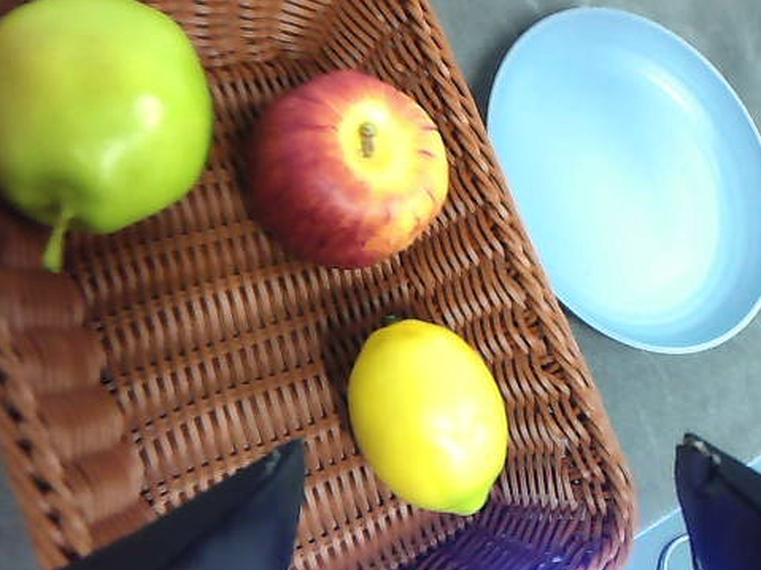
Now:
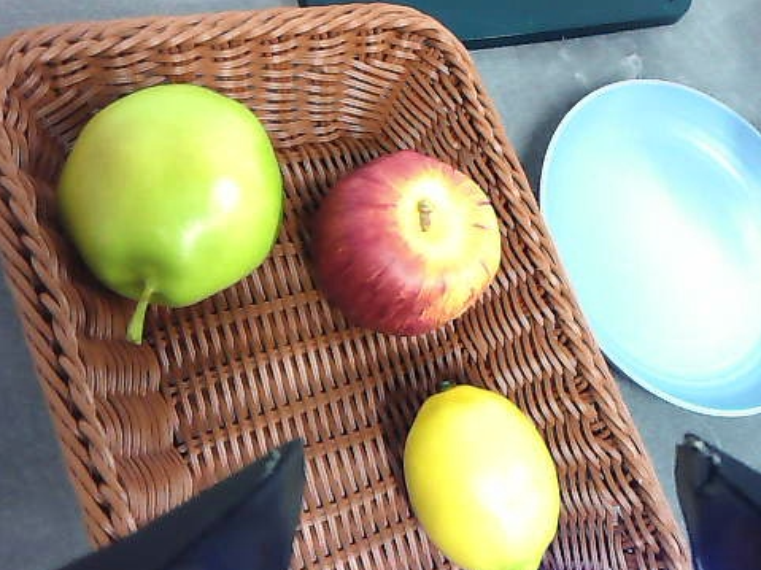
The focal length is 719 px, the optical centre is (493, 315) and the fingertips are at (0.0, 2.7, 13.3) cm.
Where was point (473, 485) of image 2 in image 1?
[419, 420]
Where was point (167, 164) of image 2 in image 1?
[83, 78]
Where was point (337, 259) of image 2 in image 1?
[273, 185]
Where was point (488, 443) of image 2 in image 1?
[435, 378]
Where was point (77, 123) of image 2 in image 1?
out of view
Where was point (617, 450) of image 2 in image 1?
[565, 384]
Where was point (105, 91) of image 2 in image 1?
out of view
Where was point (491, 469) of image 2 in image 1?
[438, 403]
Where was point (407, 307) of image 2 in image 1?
[349, 237]
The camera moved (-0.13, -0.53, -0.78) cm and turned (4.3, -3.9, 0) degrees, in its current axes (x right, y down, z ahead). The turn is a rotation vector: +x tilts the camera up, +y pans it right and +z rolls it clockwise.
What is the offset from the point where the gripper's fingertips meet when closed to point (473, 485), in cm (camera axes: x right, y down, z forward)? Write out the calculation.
In image 1: (419, 420)
Lens distortion: small, but the parallax is too slight for a reliable depth
Depth by eye ≈ 26.7 cm
Right of the camera = (x - centre x) · depth / focal length = (473 - 493) · 26.7 / 719 = -0.7 cm
Down from the camera = (y - centre y) · depth / focal length = (485 - 315) · 26.7 / 719 = 6.3 cm
From the fingertips = (right, down, depth) - fingertips = (-0.7, 6.3, 26.7) - (0.0, 2.7, 13.3) = (-0.7, 3.6, 13.4) cm
Is that point where the fingertips would close? no
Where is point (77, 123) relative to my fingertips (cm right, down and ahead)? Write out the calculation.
In image 1: out of view, so can't triangulate
Depth by eye ≈ 27.4 cm
Right of the camera ≈ -15.7 cm
Down from the camera ≈ -7.3 cm
From the fingertips = (right, down, depth) - fingertips = (-15.7, -7.3, 27.4) - (0.0, 2.7, 13.3) = (-15.7, -10.0, 14.1) cm
Is that point where the fingertips would close? no
